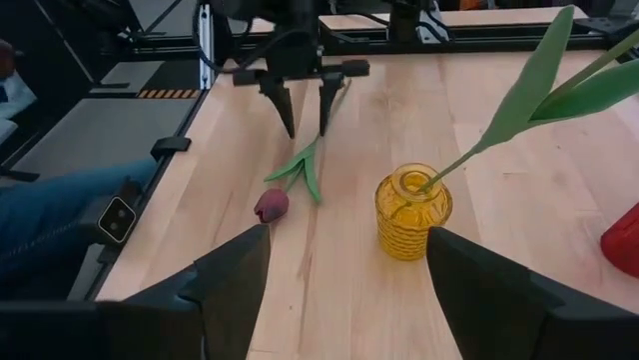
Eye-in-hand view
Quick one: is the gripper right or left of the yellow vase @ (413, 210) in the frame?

Left.

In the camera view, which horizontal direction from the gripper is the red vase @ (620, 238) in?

Right.

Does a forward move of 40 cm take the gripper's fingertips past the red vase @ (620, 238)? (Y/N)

Y.

